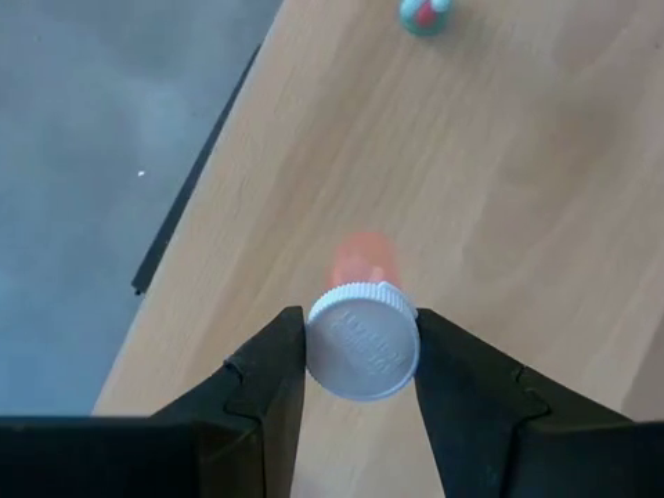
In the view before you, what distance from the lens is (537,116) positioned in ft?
0.599

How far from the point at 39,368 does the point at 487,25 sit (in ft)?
4.685

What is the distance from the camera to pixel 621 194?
0.583 ft

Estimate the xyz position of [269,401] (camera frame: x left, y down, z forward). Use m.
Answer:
(0.009, 0.021, 0.062)

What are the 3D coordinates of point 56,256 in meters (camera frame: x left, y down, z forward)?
(0.776, 0.021, 1.238)

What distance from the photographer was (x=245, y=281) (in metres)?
0.190

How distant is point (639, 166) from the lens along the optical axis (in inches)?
7.00

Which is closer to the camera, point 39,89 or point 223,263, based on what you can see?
point 223,263

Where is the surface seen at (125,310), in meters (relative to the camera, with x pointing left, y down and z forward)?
(0.566, 0.168, 1.210)

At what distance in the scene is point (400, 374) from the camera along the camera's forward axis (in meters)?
0.095

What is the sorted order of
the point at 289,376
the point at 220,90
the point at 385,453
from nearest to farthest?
the point at 289,376, the point at 385,453, the point at 220,90

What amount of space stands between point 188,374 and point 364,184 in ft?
0.360

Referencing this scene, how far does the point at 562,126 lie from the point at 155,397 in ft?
0.668

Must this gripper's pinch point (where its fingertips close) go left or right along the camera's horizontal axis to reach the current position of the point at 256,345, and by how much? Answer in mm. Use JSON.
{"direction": "left", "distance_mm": 22}

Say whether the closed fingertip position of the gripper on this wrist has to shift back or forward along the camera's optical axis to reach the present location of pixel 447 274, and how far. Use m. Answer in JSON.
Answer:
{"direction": "forward", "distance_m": 0.073}

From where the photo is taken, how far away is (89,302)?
4.006ft

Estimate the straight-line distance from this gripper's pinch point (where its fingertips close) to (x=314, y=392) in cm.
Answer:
8.7

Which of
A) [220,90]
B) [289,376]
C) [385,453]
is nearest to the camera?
[289,376]

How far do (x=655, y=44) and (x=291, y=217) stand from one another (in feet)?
0.532

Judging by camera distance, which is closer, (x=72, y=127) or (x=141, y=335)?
(x=141, y=335)

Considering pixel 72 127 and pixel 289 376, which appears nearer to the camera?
pixel 289 376

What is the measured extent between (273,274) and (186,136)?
1.142m

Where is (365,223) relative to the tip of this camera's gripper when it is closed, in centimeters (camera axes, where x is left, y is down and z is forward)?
(-0.6, -3.1, 7.7)

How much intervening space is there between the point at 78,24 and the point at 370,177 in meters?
1.454

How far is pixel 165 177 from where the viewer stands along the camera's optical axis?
1219 millimetres

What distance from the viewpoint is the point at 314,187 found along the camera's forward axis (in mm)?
190

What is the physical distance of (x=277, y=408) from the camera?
0.216ft
